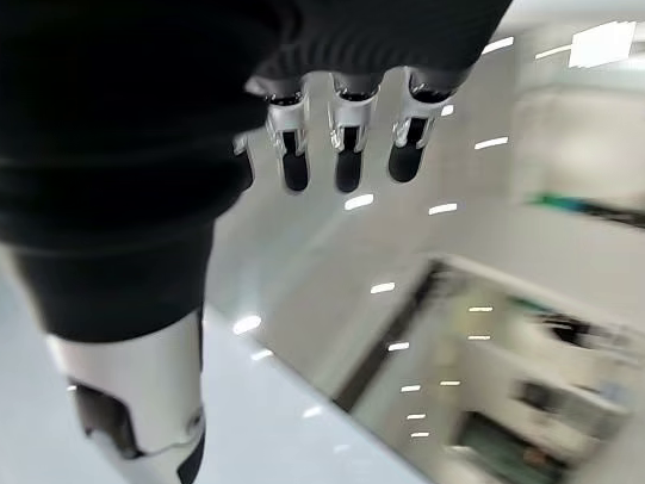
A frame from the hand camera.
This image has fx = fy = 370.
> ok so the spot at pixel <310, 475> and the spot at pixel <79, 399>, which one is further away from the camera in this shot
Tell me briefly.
The farther one is the spot at pixel <310, 475>.
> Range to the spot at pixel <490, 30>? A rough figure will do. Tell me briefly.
I'd say 88 mm.
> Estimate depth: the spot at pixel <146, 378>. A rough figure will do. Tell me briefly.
Close to 63 mm.
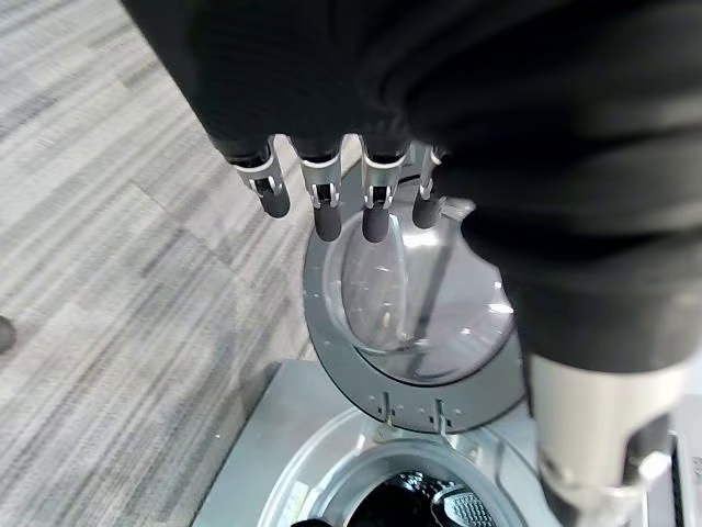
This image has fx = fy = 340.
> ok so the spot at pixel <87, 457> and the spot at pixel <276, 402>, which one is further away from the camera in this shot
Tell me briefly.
The farther one is the spot at pixel <276, 402>.
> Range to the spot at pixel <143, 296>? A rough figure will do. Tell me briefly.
I'd say 577 mm.
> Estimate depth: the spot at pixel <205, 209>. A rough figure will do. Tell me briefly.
Close to 663 mm.
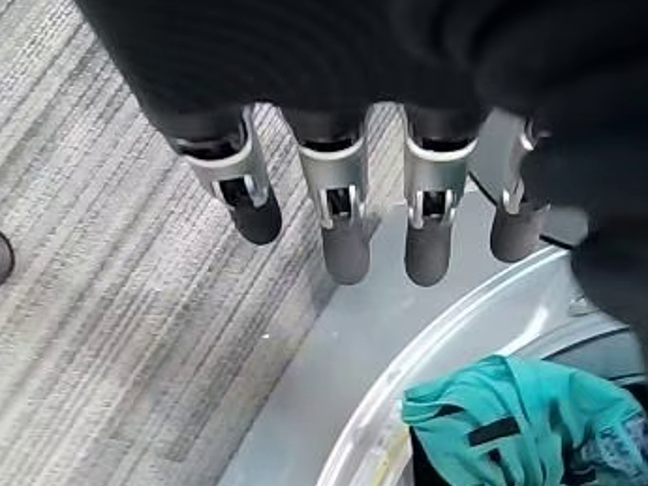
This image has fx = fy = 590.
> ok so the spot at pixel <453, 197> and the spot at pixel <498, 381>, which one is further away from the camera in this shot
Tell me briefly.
The farther one is the spot at pixel <498, 381>.
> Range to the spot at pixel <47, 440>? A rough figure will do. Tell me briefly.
I'd say 523 mm.
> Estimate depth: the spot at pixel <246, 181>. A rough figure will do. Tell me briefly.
Close to 152 mm.
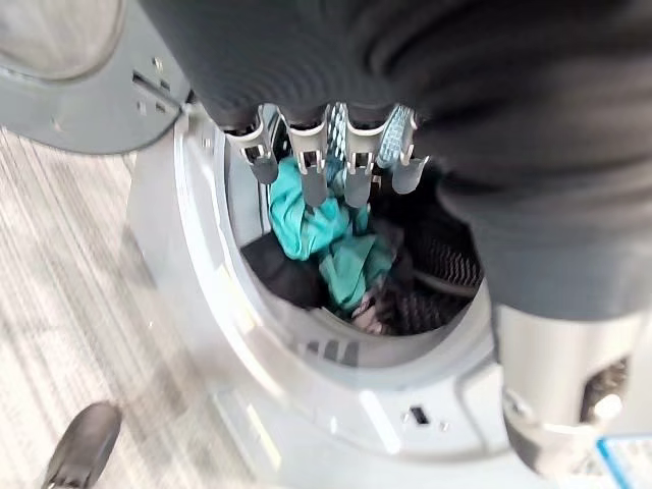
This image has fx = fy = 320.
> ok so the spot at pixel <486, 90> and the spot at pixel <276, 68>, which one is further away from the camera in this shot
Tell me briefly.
The farther one is the spot at pixel <276, 68>.
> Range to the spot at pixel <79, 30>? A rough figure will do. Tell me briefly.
I'd say 247 mm.
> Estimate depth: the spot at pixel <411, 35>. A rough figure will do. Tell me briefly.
Close to 49 mm.
